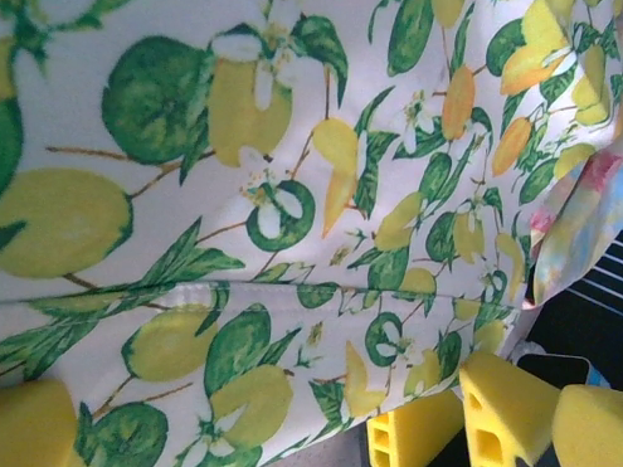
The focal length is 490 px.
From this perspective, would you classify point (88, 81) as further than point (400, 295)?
No

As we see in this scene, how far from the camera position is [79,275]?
8.0cm

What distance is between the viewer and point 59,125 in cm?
7.0

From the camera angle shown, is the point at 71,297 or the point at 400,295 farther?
the point at 400,295

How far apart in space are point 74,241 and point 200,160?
0.025m

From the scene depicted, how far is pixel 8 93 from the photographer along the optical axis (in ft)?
0.211

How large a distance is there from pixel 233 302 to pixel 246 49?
5.3cm

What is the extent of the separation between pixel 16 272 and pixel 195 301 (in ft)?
0.114

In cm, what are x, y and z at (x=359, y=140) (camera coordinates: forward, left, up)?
(11.6, -1.1, 2.2)

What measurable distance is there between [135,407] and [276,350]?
0.037 metres

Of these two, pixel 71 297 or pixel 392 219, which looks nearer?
pixel 71 297

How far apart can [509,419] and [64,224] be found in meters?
0.150

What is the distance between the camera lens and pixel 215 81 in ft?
0.281

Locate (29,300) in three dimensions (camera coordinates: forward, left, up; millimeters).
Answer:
(76, 44, -11)

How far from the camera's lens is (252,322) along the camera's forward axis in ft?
0.373

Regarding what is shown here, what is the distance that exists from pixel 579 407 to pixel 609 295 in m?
0.582

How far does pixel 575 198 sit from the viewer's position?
314 mm

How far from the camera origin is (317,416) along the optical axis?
143 millimetres

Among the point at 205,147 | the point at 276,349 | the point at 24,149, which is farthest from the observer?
the point at 276,349

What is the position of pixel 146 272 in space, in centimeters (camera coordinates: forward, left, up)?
(8.9, 3.0, -0.7)

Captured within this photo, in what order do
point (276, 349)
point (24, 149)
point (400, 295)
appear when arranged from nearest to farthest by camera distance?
point (24, 149), point (276, 349), point (400, 295)

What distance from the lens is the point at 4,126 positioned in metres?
0.066

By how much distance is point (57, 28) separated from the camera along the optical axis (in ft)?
0.217
